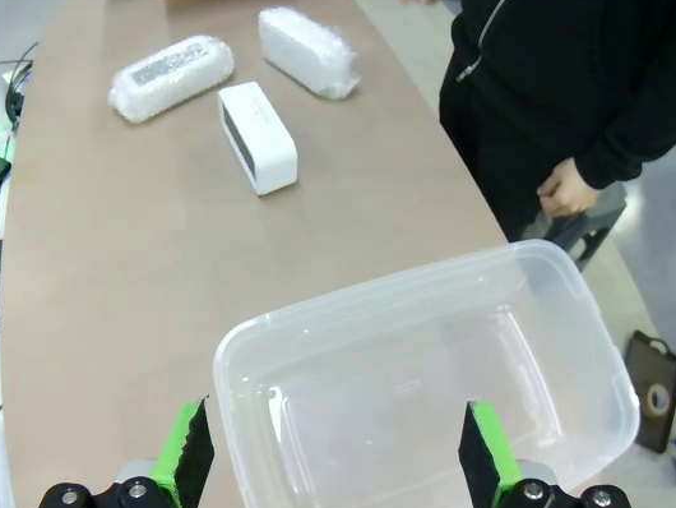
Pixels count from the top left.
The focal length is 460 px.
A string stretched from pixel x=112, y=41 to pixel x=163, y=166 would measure 34cm.
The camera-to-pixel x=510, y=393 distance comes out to 43cm.
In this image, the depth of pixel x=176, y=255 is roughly 48cm.
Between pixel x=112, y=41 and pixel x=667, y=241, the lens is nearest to pixel x=112, y=41.
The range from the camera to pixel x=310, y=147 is 57cm.
